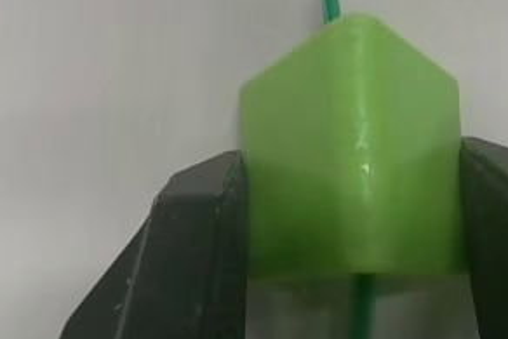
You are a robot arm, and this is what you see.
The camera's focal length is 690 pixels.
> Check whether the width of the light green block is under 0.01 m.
no
